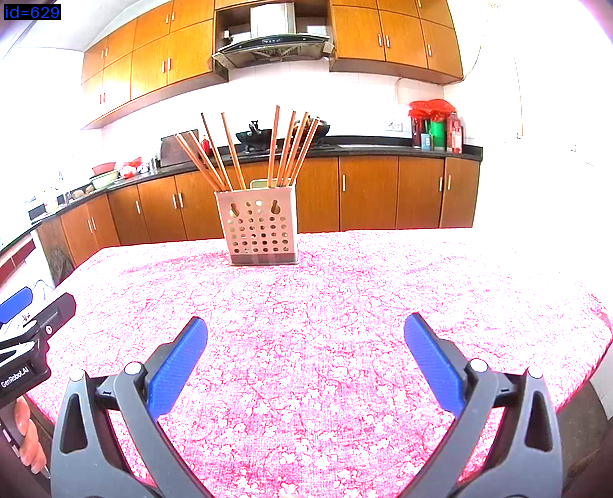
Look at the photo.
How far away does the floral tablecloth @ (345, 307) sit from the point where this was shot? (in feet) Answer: 1.0 feet
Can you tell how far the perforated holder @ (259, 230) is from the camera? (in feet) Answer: 1.3 feet
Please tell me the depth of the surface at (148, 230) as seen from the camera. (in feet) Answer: 5.3 feet
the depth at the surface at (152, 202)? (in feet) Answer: 4.9 feet
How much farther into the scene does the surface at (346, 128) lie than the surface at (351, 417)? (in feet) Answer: 5.5 feet
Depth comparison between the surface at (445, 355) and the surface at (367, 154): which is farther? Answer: the surface at (367, 154)
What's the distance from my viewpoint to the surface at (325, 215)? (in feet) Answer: 5.3 feet
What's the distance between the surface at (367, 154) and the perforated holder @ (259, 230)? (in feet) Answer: 4.2 feet
